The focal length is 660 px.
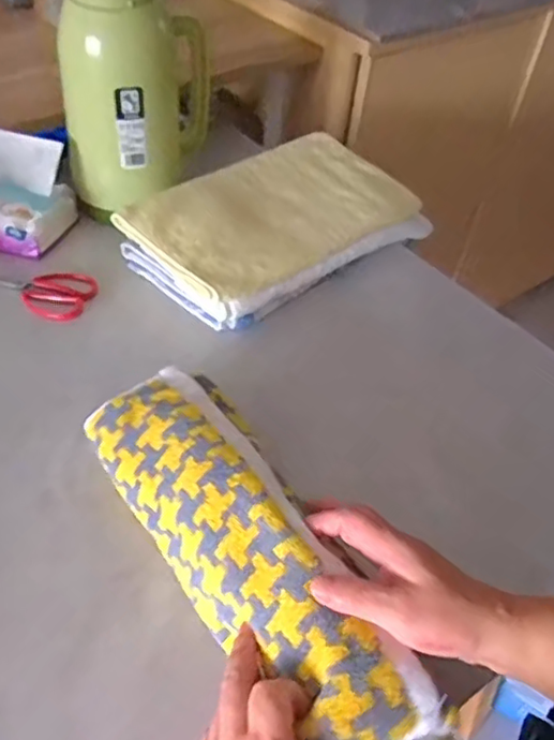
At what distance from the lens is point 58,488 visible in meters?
0.532

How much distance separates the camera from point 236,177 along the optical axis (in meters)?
0.771

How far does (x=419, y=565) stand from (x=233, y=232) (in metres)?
0.433

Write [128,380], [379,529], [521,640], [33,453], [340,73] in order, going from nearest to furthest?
[521,640] → [379,529] → [33,453] → [128,380] → [340,73]

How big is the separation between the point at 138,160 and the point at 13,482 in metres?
0.388

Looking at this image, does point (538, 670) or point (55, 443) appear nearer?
point (538, 670)

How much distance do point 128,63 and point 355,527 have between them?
1.734 ft

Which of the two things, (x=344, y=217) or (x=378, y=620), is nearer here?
(x=378, y=620)

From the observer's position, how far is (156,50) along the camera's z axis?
2.306ft

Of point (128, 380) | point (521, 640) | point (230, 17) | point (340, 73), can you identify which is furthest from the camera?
point (230, 17)

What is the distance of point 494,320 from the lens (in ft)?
2.457

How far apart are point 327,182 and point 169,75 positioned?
0.691 ft

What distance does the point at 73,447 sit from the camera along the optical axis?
0.561 meters

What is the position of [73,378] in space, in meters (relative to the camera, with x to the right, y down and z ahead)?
(-0.194, 0.009, 0.621)

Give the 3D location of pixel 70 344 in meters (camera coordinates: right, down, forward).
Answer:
(-0.205, -0.023, 0.650)

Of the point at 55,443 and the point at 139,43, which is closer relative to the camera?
the point at 55,443

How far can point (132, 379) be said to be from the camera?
0.633 metres

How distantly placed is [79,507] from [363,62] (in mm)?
728

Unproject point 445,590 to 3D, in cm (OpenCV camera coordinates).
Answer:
(9.5, 12.5, 37.1)

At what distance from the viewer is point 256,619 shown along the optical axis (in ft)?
1.304

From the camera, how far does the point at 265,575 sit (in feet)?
1.322

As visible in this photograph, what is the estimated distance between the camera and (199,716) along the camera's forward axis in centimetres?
41.9

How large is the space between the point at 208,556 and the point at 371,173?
562 millimetres
